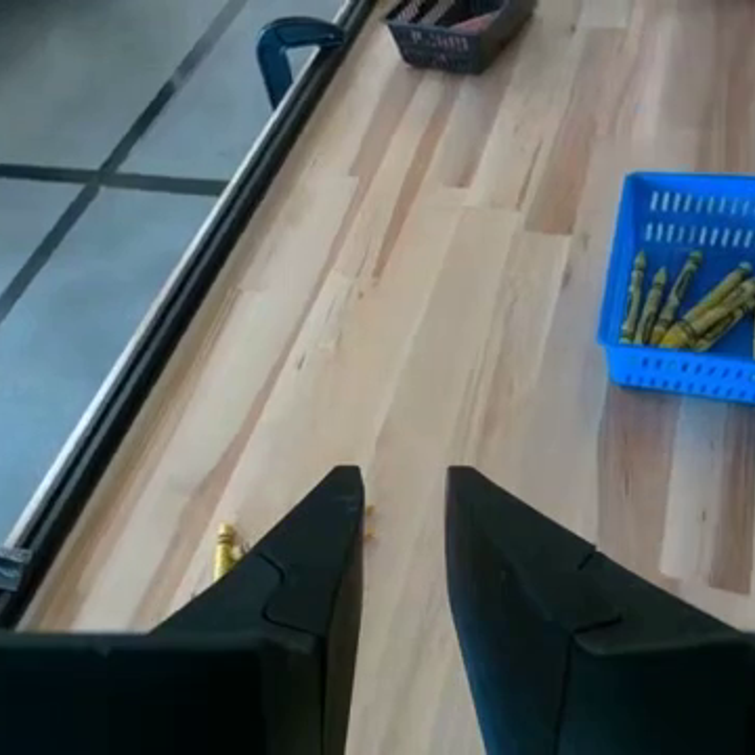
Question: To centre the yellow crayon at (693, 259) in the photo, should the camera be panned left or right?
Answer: right

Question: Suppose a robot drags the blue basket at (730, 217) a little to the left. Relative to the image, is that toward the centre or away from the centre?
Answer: toward the centre

